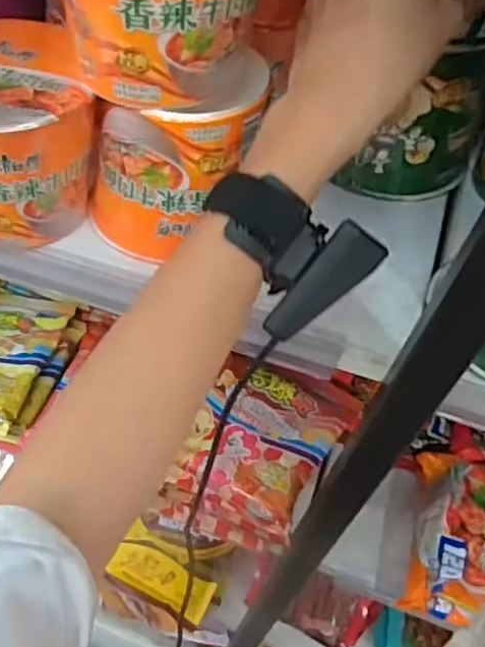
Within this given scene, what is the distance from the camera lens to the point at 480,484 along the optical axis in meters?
0.631

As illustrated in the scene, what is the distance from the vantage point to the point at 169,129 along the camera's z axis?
0.398 m

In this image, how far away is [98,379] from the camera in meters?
0.301

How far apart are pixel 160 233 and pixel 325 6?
0.511 feet

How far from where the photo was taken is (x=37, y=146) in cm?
39.0

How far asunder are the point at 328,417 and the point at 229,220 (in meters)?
0.311

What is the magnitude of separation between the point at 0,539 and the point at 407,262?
342 mm

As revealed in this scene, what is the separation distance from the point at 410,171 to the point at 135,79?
0.834 feet

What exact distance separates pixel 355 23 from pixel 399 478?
496mm

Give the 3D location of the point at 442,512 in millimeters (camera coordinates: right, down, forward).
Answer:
(176, 179, 612)

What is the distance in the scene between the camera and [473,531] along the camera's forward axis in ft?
1.966

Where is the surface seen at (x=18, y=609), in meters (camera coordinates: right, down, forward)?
(-0.087, 0.113, 0.222)

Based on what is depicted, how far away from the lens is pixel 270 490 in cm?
53.2

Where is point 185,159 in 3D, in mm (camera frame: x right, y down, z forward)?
(-40, -98, 412)

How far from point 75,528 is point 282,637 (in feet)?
2.154

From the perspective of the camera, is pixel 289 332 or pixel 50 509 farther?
pixel 289 332

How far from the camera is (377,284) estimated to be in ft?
1.537

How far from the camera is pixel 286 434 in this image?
1.890 feet

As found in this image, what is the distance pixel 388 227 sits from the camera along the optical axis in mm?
508
